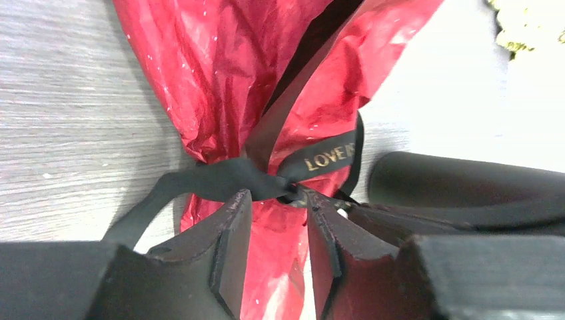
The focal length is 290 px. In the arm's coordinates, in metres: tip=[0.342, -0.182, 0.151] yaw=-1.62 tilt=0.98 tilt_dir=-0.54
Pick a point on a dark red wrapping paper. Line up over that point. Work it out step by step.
Dark red wrapping paper: at (214, 46)
Spot straight below the gripper: (226, 183)
Error right in the picture ≈ 0.004 m
Error up in the picture ≈ 0.104 m
Picture right, in the arm's axes = (cos(yaw), sin(yaw)) = (cos(-1.62), sin(-1.62)) = (-0.049, -0.999)
Picture up, in the arm's axes = (-sin(yaw), cos(yaw)) = (0.999, -0.049)
Move = error right × picture right + error up × picture up = 0.004 × (-0.049, -0.999) + 0.104 × (0.999, -0.049) = (0.104, -0.009) m
Goal = tip + move = (0.342, -0.182) + (0.104, -0.009) = (0.446, -0.191) m
Distance to move = √(0.104² + (-0.009)²) = 0.104 m
Lined up already (within 0.02 m)? 0.104 ≥ 0.02, so no
